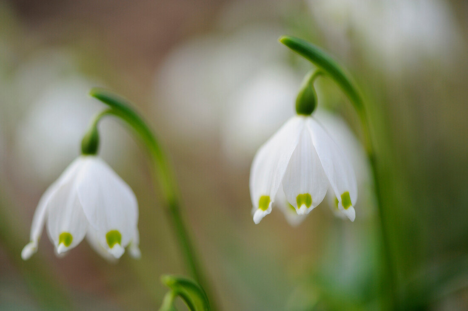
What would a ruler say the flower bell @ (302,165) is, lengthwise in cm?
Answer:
Maybe 3.0 cm.
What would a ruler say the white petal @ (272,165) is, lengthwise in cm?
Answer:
Maybe 2.4 cm.
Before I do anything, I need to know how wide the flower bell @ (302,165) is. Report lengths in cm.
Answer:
Close to 2.1 cm.
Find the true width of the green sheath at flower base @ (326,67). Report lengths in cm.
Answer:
0.3 cm or so.
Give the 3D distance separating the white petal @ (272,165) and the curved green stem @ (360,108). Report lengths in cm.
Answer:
2.3 cm
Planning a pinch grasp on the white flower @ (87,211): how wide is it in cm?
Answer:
2.3 cm or so.
